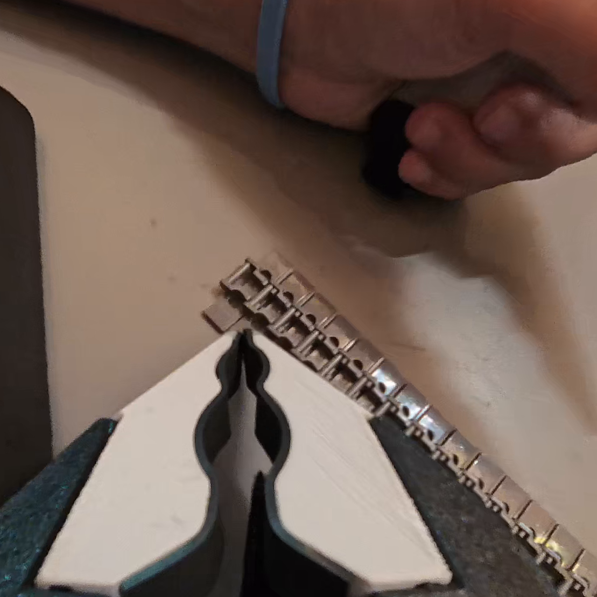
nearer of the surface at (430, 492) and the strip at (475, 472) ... The surface at (430, 492)
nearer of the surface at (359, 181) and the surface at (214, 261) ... The surface at (214, 261)
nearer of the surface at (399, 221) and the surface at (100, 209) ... The surface at (100, 209)
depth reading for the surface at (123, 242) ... 16.7 centimetres
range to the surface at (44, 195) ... 16.8 centimetres
